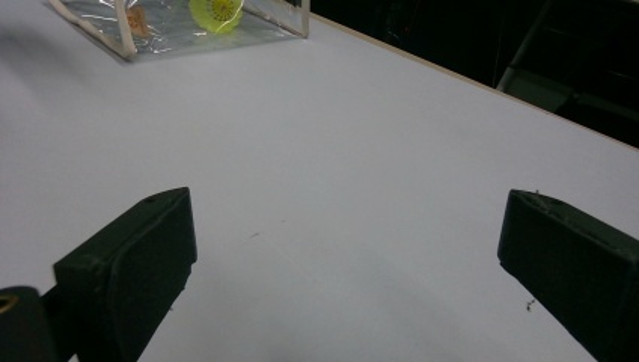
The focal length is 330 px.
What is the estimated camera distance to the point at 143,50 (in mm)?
342

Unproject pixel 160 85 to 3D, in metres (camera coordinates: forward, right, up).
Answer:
(0.297, -0.144, 0.087)

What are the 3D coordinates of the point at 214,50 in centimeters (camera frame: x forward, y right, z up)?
(38.3, -12.2, 15.2)

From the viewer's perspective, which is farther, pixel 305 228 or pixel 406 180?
pixel 406 180

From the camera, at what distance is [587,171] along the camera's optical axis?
31.1 cm

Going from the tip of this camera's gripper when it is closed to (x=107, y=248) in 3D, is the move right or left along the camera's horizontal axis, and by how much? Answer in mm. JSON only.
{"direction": "left", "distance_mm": 48}

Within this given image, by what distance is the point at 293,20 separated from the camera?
46.6cm

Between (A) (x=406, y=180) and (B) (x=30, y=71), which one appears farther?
(B) (x=30, y=71)

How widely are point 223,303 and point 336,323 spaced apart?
0.173 feet

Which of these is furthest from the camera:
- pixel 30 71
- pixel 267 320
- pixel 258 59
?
pixel 258 59

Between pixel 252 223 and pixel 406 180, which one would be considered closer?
pixel 252 223

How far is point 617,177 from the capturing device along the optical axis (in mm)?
311

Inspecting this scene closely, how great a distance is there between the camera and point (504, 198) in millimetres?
252

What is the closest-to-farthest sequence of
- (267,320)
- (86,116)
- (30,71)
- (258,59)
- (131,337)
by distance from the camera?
(131,337) → (267,320) → (86,116) → (30,71) → (258,59)

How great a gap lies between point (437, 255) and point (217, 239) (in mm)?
127

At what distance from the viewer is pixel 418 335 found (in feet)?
0.502

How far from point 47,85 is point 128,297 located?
0.959 feet

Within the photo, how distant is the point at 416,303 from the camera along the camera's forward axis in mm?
166

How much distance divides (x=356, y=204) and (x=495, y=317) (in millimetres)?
99

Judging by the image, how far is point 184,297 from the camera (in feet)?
0.484

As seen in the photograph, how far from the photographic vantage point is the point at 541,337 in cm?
16.3

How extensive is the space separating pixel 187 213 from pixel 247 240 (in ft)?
0.315

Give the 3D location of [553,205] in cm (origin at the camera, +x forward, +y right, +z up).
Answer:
(7.7, 5.6, -0.6)

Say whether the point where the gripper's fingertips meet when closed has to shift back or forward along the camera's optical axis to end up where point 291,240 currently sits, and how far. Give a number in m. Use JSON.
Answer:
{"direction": "forward", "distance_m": 0.072}

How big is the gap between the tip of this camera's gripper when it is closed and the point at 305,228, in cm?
8.5

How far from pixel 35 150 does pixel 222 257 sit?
14.6cm

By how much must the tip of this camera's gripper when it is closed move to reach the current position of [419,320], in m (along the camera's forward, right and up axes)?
(0.047, 0.040, -0.062)
